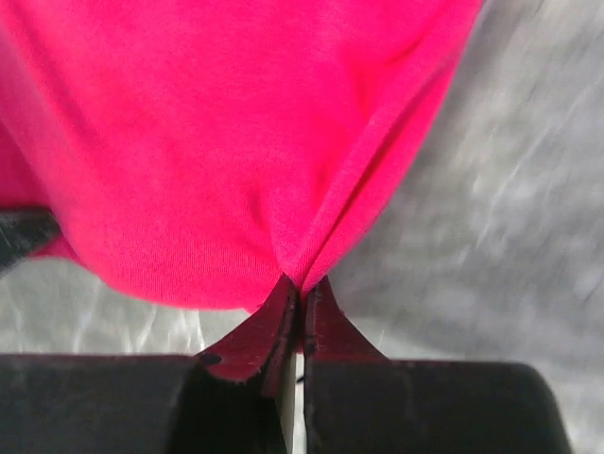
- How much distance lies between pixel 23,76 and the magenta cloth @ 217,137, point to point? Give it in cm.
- 7.2 cm
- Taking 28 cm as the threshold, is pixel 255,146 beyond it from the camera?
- no
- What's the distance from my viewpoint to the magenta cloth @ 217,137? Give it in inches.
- 5.5 in
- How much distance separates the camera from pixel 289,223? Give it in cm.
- 13.6 cm
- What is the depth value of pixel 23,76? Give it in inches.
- 5.8 in
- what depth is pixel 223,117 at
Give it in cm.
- 13.6 cm
